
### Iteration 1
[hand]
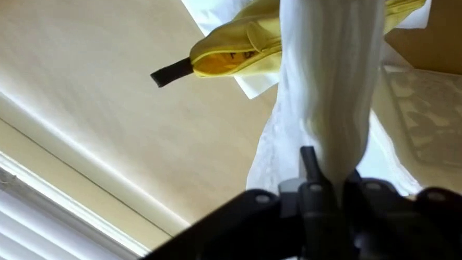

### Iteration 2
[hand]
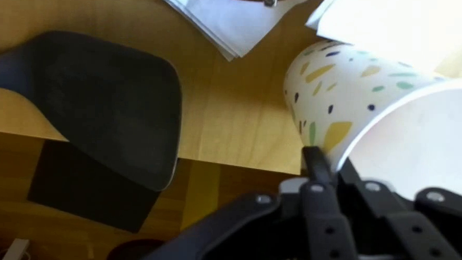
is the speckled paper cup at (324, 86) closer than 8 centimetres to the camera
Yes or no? no
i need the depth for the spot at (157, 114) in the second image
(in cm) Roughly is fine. ~22 centimetres
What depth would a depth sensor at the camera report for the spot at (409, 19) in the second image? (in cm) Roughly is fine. ~22 centimetres
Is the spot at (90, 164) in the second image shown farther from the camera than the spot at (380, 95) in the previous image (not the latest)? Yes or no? yes
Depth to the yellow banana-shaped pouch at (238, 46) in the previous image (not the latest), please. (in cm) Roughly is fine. ~32 centimetres
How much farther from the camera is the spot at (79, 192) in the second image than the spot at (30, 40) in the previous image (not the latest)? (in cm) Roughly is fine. 93 centimetres
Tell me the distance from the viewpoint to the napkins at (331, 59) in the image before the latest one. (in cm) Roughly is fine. ~15 centimetres
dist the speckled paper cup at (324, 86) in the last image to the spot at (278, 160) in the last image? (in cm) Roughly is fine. ~12 centimetres
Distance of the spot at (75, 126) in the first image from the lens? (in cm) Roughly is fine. ~50 centimetres
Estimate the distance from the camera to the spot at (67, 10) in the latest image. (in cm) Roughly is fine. ~23 centimetres
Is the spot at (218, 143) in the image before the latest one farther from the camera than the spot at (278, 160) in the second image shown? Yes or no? yes
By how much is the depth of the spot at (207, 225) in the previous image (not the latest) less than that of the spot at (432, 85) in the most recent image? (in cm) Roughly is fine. 3 centimetres
